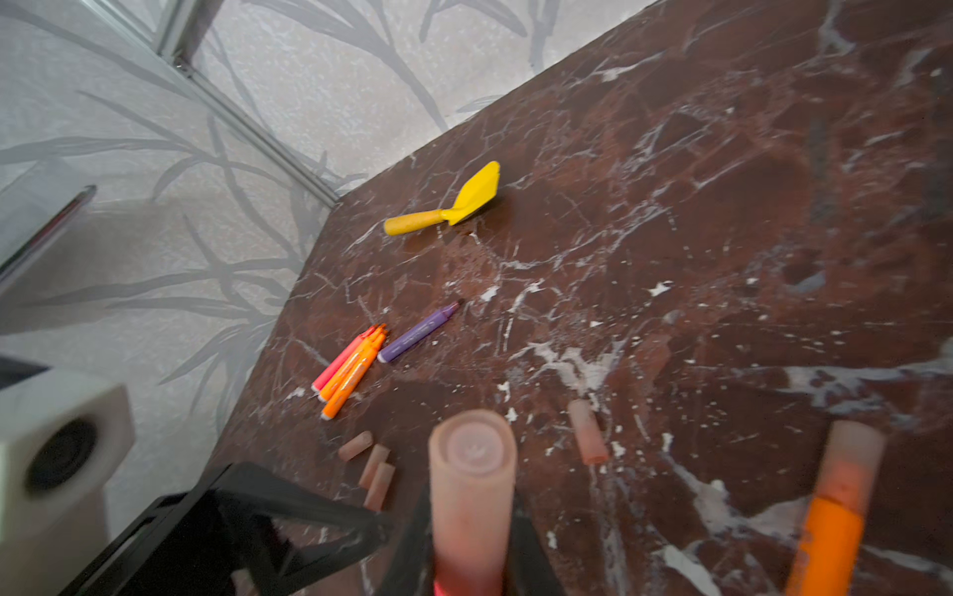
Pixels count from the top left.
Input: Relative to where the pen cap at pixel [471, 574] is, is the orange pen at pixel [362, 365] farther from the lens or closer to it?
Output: Farther
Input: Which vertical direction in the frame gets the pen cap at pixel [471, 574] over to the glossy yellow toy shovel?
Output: Up
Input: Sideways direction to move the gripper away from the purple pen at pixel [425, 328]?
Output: Right
